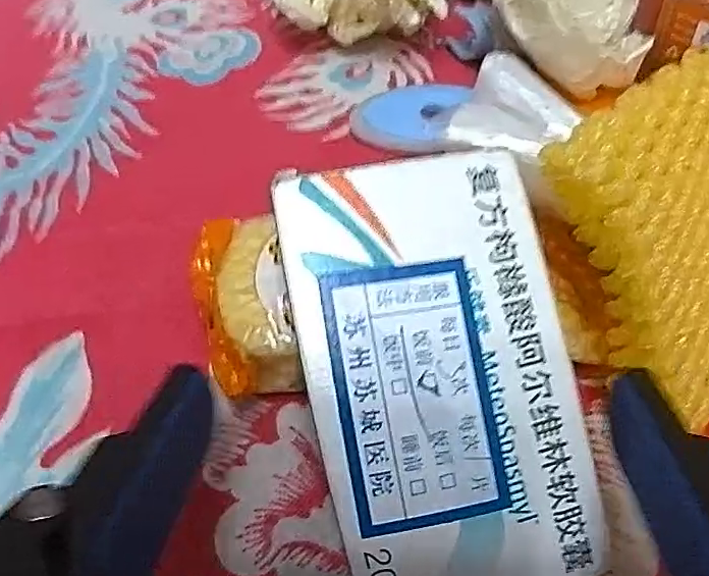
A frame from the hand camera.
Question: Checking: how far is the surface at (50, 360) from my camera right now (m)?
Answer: The camera is 0.149 metres from the surface at (50, 360).

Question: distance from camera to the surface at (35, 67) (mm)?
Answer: It's 211 millimetres away.

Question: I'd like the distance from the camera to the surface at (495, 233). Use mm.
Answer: About 119 millimetres.

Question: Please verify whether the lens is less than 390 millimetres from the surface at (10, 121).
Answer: yes

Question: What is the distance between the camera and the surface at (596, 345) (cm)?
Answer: It's about 14.4 centimetres away.

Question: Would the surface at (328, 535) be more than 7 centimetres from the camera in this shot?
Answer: yes

